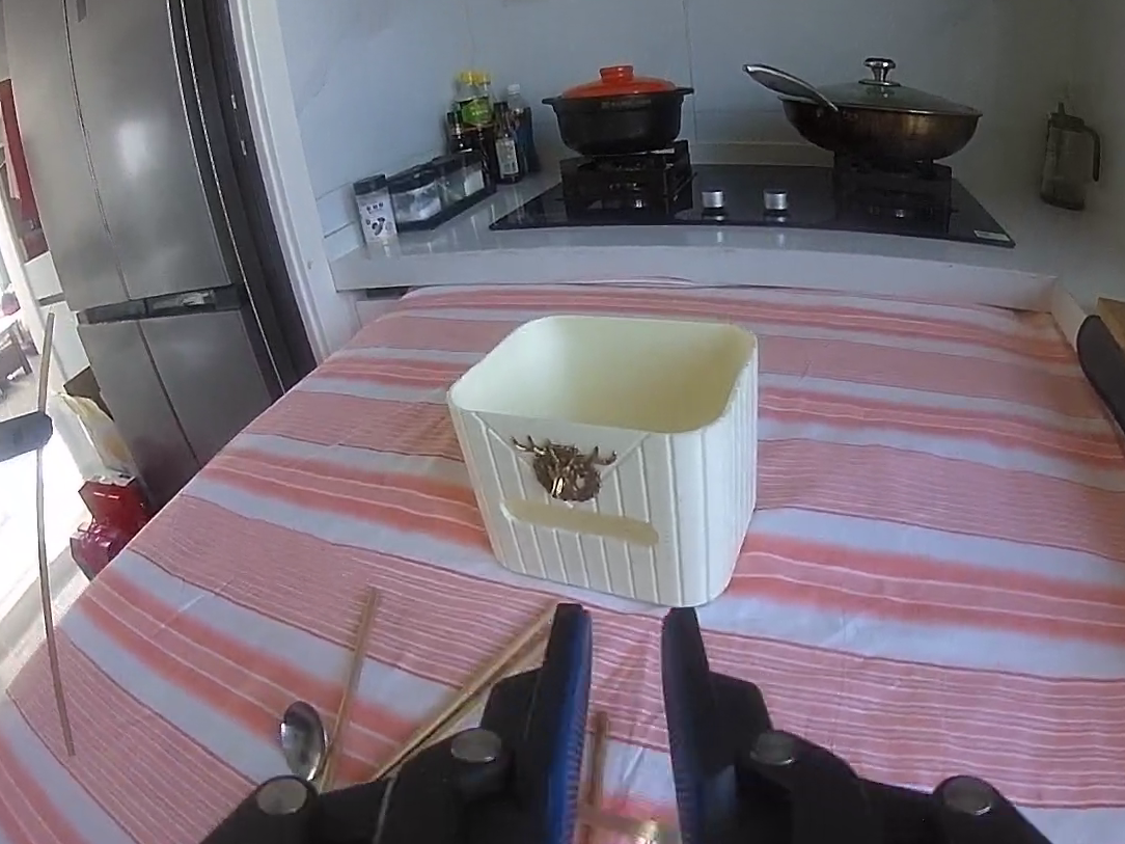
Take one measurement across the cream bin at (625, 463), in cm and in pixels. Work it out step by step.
Real size ≈ 18.1 cm
Opposite edges: (598, 591), (606, 315)
Size in pixels = √((606 − 598)² + (591 − 315)²) = 276 px
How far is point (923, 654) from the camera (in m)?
0.32
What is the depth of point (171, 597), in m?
0.41
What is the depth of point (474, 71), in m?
1.12
